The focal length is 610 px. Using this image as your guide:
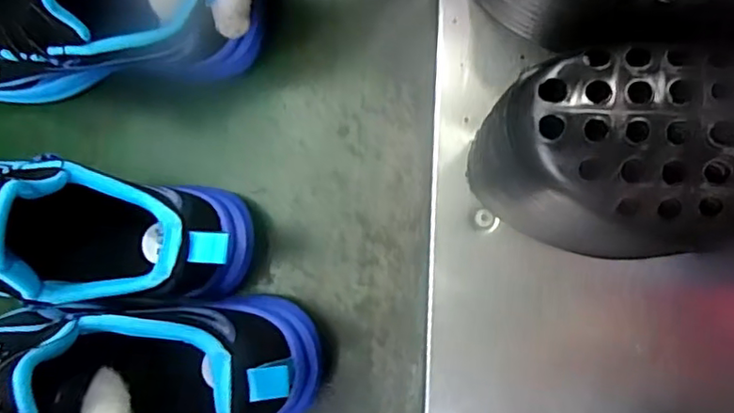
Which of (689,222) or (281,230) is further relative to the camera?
(281,230)

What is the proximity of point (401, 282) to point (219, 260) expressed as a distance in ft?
0.439

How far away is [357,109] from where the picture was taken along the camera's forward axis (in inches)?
16.39

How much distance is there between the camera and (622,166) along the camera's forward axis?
24.1 centimetres

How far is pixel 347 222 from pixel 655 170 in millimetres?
219

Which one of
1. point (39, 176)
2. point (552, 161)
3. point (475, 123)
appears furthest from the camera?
point (475, 123)

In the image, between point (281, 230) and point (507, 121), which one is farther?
point (281, 230)

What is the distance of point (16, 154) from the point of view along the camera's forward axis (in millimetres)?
443

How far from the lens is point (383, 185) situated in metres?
0.413

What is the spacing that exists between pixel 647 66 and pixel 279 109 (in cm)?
26.0

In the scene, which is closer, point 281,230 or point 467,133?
point 467,133

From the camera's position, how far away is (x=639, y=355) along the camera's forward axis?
370 millimetres

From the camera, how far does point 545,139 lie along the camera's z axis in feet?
0.794

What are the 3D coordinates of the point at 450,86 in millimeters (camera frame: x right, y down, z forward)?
(54, -77, 386)

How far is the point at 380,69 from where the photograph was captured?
418 millimetres

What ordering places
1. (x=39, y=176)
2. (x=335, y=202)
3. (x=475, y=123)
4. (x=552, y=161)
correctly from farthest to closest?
1. (x=335, y=202)
2. (x=475, y=123)
3. (x=39, y=176)
4. (x=552, y=161)

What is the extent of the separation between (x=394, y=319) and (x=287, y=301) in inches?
2.82

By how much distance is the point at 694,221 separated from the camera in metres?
0.247

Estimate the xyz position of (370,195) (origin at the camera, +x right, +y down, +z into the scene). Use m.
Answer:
(0.003, -0.008, 0.414)

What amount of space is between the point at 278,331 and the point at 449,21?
0.733 ft

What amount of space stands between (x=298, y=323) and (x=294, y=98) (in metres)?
0.155

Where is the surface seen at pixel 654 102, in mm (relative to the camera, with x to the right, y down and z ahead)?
(115, -42, 236)

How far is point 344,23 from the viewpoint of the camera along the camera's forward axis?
44.2cm
